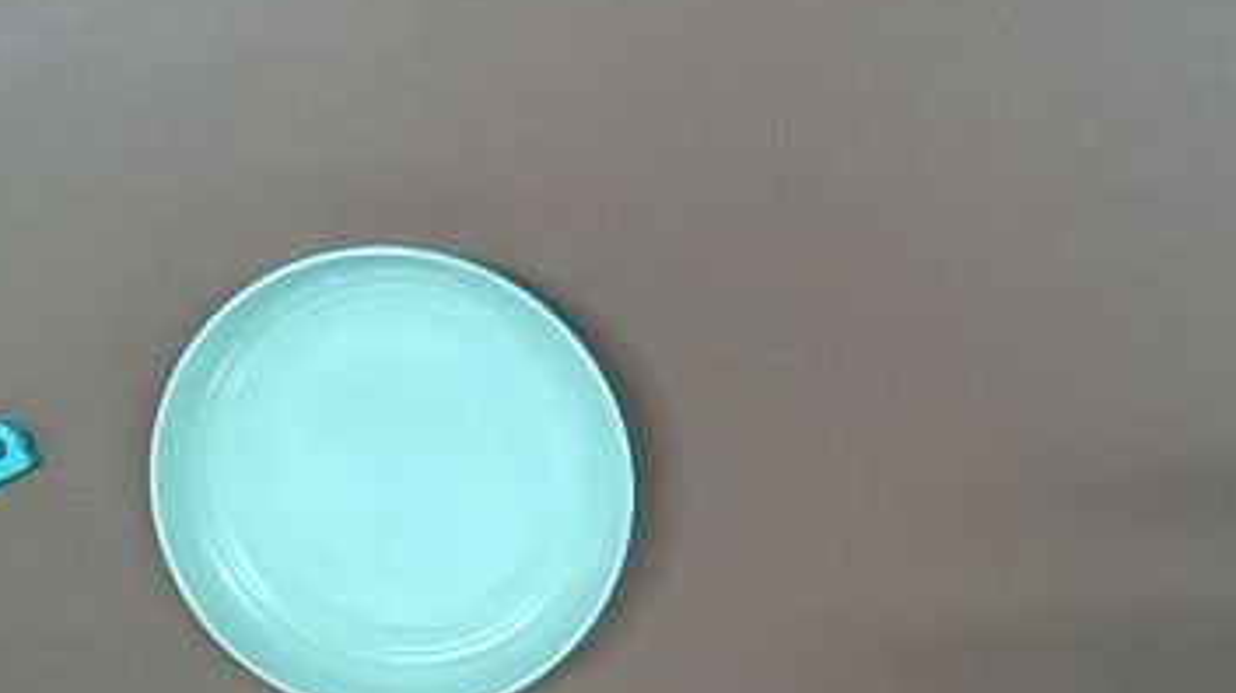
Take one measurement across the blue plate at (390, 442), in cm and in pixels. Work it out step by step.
True size ≈ 19.7 cm
Edge pixels: (152, 484), (632, 484)
Size in the image = 632 - 152 = 480 px
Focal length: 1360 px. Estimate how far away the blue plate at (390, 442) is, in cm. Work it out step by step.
Distance = focal length × true size / size in the image = 1360 × 19.7 / 480 = 55.8 cm
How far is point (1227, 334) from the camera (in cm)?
55.8
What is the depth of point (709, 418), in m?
0.571
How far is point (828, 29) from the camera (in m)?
0.539
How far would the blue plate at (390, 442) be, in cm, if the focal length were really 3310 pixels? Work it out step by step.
Distance = focal length × true size / size in the image = 3310 × 19.7 / 480 = 135.8 cm
